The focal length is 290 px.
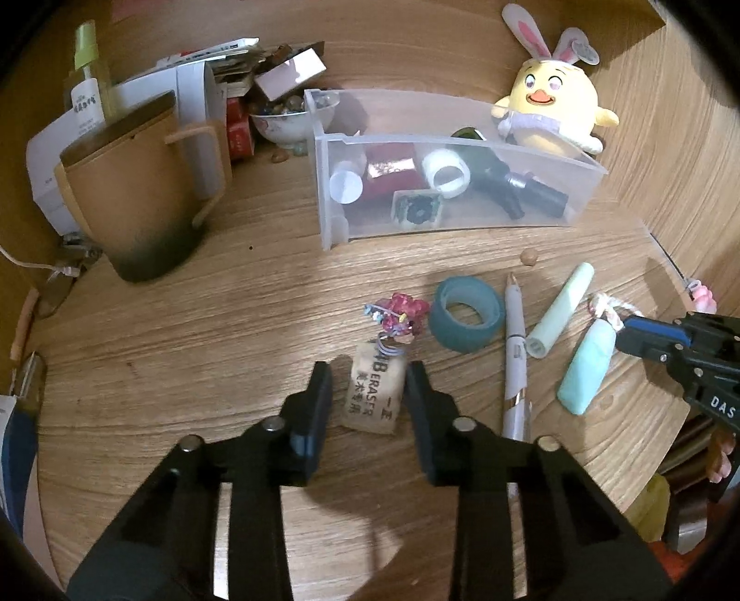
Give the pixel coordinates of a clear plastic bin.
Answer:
(444,178)

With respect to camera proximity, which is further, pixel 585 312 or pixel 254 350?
pixel 585 312

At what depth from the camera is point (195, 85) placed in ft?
0.459

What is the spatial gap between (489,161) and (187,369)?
0.711 ft

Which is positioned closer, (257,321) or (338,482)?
(338,482)

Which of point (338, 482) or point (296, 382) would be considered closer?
point (338, 482)

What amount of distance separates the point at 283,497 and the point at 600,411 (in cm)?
17.4

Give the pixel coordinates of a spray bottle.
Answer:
[85,78]

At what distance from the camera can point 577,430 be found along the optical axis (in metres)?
0.111

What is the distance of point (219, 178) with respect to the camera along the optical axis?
146mm

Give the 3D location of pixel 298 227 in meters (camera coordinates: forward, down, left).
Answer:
(0.199, -0.053, 0.053)

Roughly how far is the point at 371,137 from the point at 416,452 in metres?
0.153

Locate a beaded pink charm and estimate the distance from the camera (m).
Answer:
[398,316], 0.147 m

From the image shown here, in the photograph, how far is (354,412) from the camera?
0.369 ft

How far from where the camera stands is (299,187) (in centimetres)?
23.7

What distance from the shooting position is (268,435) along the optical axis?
0.072 metres

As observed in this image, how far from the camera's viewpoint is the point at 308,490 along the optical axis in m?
0.096

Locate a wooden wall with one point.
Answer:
[693,162]

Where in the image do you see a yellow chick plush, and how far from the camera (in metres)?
(556,108), 0.264 metres

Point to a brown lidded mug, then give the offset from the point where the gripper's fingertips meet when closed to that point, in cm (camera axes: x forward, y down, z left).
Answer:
[138,193], offset (-1.5, -9.6, 13.5)

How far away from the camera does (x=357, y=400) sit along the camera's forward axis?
115 millimetres

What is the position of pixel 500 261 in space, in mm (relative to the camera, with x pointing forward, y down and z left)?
(189, -27, -94)

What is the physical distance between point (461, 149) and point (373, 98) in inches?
6.09
